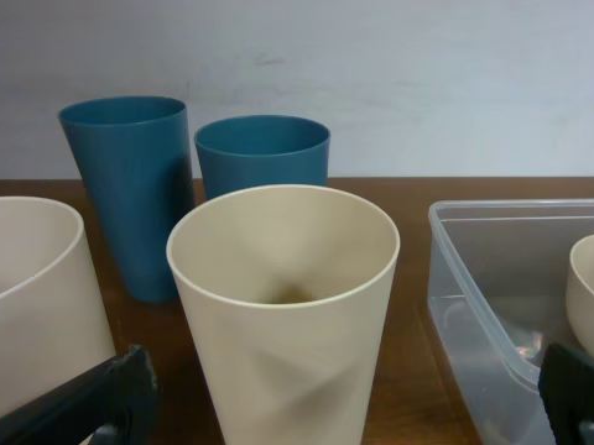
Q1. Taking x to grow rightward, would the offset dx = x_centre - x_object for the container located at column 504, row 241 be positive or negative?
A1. negative

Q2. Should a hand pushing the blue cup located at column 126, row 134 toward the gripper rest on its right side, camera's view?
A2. no

